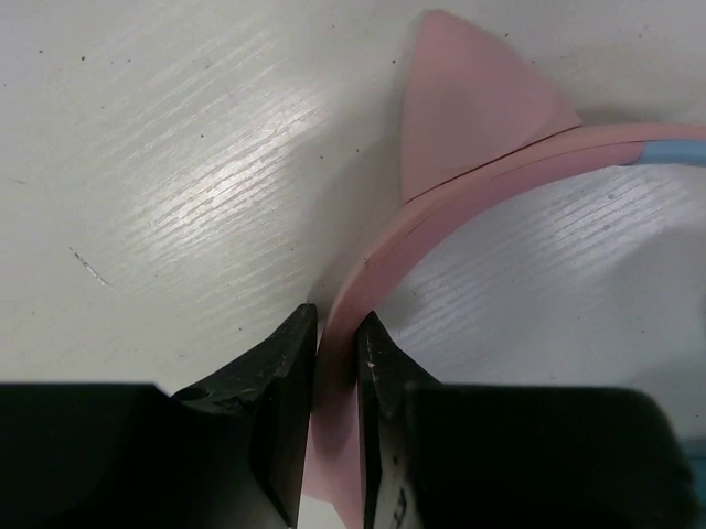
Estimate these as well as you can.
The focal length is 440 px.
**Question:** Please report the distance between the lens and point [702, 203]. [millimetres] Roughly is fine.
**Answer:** 133 mm

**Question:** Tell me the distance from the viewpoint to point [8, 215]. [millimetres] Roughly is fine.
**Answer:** 137 mm

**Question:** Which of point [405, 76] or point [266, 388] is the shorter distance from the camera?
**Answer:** point [266, 388]

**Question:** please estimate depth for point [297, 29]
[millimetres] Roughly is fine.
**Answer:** 117 mm

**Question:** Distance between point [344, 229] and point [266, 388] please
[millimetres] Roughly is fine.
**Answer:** 70 mm

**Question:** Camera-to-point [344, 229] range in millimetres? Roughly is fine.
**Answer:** 137 mm

